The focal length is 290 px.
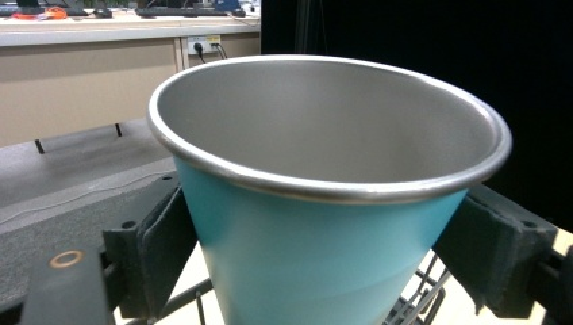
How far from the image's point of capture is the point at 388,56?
1.016m

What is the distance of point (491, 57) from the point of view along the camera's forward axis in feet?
2.495

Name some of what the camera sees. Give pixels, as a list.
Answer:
- cup (325, 203)
- rack (418, 298)

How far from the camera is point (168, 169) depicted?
1.671m

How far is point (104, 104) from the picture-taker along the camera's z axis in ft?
4.293

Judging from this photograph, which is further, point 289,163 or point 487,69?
point 487,69

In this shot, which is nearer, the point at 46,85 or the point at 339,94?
the point at 339,94

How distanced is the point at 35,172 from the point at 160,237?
2.013 m

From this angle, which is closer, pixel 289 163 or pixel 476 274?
pixel 476 274

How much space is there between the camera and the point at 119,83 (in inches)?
51.49

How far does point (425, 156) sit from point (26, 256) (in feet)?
4.905

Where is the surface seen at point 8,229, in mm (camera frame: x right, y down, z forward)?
(-1165, 279, 1223)

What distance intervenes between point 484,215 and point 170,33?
1.499 m

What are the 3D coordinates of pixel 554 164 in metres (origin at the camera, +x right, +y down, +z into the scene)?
(0.654, 0.004, 0.710)

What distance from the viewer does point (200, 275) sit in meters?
0.298

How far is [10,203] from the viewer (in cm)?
135.8

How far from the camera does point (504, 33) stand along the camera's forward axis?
2.371 ft

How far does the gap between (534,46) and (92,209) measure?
5.563ft
